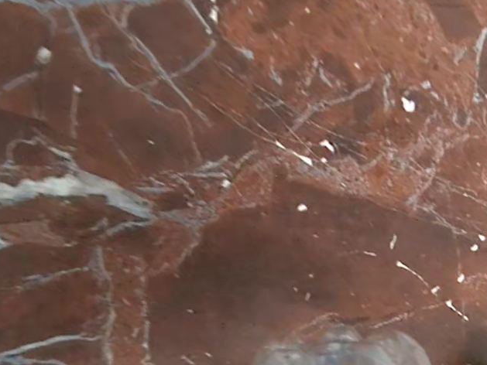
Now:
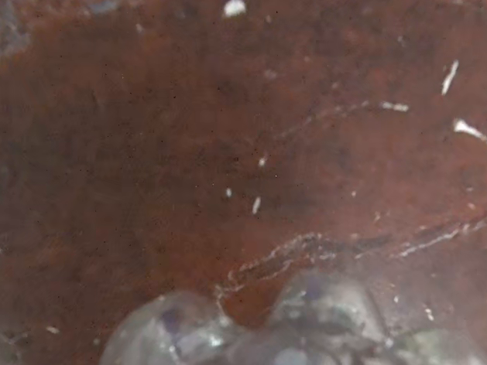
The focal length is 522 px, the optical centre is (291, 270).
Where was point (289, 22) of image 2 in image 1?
[324, 214]
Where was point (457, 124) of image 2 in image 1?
[398, 263]
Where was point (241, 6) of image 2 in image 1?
[305, 207]
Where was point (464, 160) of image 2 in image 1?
[402, 280]
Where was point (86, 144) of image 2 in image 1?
[235, 263]
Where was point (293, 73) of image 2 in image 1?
[325, 236]
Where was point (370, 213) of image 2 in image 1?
[360, 304]
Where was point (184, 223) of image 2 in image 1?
[274, 303]
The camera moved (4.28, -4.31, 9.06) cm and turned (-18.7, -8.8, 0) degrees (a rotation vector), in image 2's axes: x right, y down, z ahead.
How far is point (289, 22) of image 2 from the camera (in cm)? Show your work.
In image 1: (324, 214)
Lens distortion: small, but non-square pixels can throw off triangulation
Depth ≈ 9.1 cm
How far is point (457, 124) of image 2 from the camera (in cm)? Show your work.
In image 1: (398, 263)
Lens distortion: small, but non-square pixels can throw off triangulation
Depth ≈ 10.4 cm
